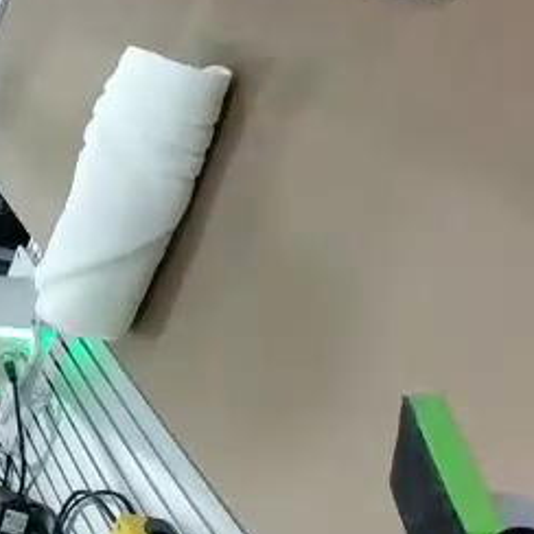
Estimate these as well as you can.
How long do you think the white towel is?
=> The length of the white towel is about 7.9 inches.
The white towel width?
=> The width of the white towel is 3.1 inches.
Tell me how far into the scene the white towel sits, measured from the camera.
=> The scene depth at the white towel is 20.9 inches.
